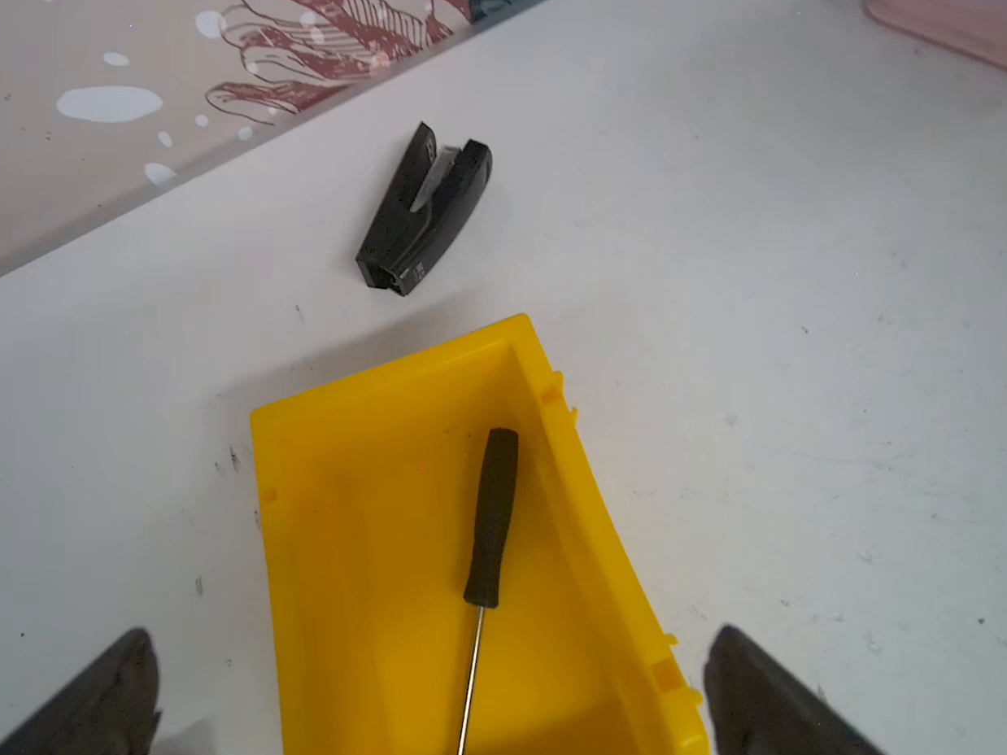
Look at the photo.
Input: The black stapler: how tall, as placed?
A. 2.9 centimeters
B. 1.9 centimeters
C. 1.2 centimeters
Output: A
